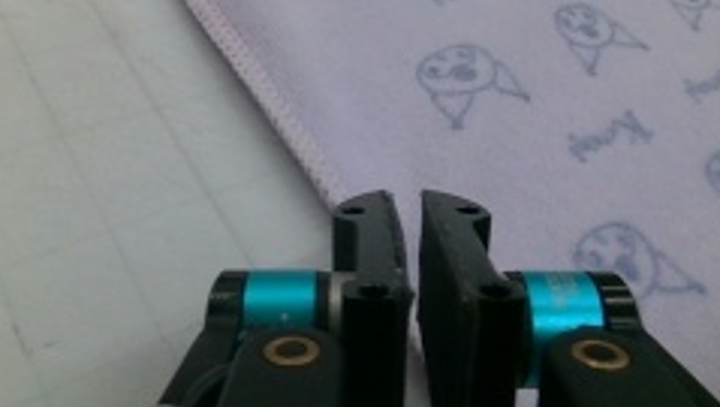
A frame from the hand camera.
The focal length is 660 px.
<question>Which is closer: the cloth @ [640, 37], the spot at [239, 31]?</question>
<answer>The spot at [239, 31]</answer>
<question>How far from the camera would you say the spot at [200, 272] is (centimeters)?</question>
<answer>11.9 centimeters</answer>
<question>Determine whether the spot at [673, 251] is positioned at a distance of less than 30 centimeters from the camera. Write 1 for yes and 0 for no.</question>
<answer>1</answer>
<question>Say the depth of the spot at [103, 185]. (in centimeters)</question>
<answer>12.4 centimeters</answer>
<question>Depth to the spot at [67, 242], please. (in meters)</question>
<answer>0.115 meters</answer>
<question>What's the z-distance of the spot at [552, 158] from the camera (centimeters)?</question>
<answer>15.9 centimeters</answer>
